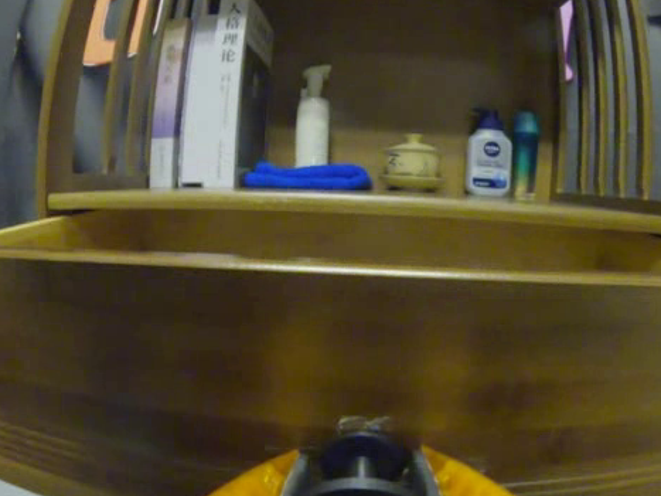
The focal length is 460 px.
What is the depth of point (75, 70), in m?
0.307
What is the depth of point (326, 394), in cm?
14.5
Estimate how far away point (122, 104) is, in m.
0.421
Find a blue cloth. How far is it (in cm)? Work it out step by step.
Location: (320, 177)
Endpoints: (247, 174), (368, 178)
Span in pixels = sqrt((368 - 247)^2 + (178 - 174)^2) = 121 px
Actual span: about 13.9 cm
Depth = focal length * actual span / span in pixels = 460 * 13.9 / 121 = 52.8 cm
